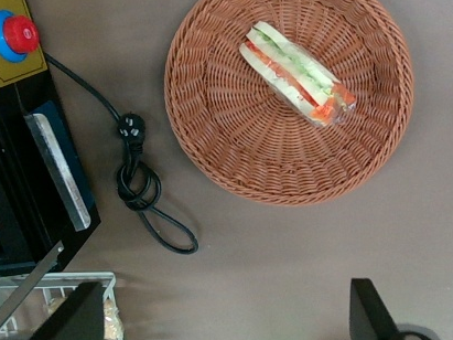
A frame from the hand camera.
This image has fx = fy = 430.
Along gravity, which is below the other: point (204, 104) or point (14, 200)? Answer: point (204, 104)
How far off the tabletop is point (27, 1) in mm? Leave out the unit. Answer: 0
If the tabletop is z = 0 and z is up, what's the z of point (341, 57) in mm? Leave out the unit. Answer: 15
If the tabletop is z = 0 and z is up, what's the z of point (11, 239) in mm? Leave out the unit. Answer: 144
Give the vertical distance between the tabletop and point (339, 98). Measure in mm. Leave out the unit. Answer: 117
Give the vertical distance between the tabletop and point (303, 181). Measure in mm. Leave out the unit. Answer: 31
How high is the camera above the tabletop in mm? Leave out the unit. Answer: 545
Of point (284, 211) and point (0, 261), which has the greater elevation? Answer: point (0, 261)
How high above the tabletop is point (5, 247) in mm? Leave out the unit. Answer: 144
